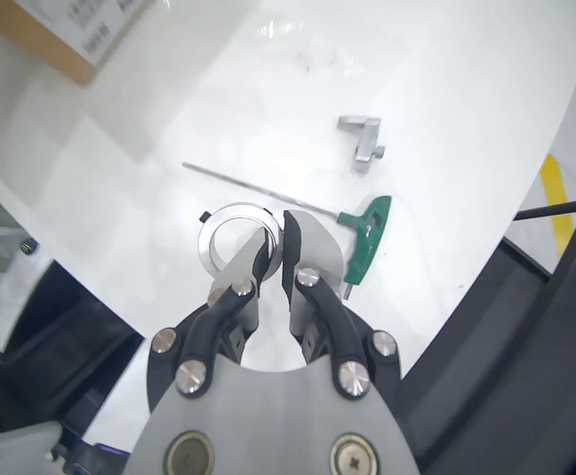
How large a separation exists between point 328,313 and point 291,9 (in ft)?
0.880

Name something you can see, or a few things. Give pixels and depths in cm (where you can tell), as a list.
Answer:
- metal ring (239,210)
- small bracket (366,143): 16.1 cm
- hex key (367,225): 16.9 cm

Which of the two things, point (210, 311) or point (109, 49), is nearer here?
point (210, 311)

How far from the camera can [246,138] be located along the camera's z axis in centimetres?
19.6

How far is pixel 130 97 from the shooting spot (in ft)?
0.688

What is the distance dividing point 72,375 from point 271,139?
67.0 centimetres

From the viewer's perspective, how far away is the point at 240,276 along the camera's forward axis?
92 mm

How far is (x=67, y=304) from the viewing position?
0.496m

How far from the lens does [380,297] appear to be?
18.0 cm

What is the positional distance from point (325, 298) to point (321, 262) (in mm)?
21

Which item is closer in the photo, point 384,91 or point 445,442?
point 384,91

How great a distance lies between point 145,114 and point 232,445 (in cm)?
26.1

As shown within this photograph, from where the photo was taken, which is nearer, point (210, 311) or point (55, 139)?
point (210, 311)

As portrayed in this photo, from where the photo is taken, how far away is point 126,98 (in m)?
0.210

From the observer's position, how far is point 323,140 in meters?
0.189

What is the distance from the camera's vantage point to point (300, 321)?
3.54 inches

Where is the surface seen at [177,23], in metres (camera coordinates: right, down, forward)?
(-0.106, -0.211, 0.205)

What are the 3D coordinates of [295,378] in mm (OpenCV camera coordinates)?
(4, 42, 57)
